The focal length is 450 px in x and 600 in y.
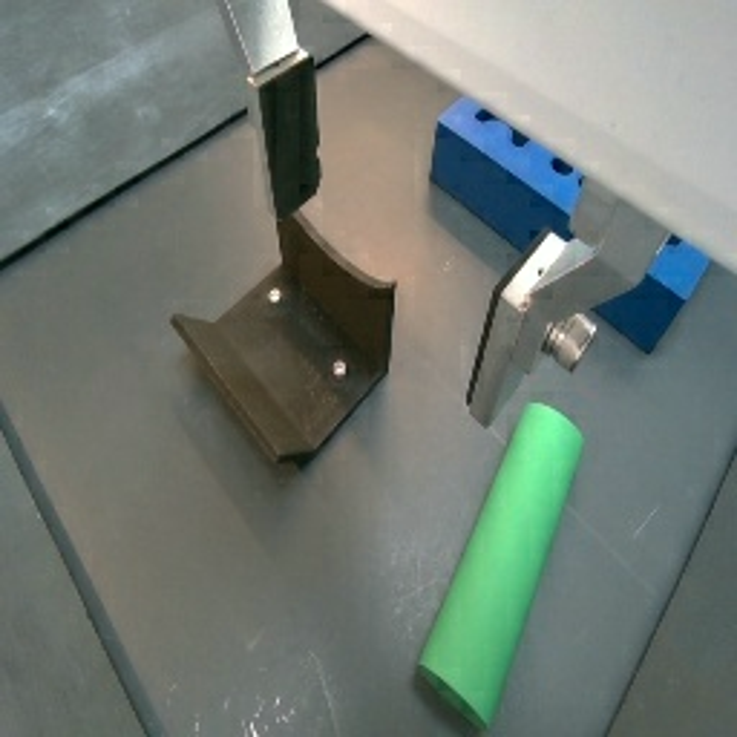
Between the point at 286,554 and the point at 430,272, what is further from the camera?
the point at 430,272

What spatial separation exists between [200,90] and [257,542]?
35.8 centimetres

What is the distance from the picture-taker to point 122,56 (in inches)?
16.72

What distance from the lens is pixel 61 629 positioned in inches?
9.71

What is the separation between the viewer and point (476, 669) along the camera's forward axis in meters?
0.231

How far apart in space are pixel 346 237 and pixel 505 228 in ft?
0.468

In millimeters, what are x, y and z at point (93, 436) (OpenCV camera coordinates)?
(-192, 37, 320)

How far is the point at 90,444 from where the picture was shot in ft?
1.041

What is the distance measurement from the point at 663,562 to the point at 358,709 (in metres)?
0.204

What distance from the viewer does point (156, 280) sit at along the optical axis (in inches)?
15.12

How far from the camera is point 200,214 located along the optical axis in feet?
1.379

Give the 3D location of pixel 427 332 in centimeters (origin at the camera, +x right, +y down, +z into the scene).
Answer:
(5.4, -2.2, 36.2)

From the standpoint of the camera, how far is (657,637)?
0.257 m

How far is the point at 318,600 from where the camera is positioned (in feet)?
0.896

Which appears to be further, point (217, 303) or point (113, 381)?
point (217, 303)

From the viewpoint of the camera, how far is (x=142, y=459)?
313 millimetres

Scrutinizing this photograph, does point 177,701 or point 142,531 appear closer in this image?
point 177,701

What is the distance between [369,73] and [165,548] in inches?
17.48

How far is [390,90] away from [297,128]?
0.389 metres

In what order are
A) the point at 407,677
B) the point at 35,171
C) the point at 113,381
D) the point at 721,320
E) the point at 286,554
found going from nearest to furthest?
the point at 407,677
the point at 286,554
the point at 113,381
the point at 721,320
the point at 35,171

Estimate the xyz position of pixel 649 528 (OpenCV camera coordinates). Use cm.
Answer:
(19.1, 7.9, 29.3)

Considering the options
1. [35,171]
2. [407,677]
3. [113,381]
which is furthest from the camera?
[35,171]

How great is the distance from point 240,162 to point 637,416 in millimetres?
395
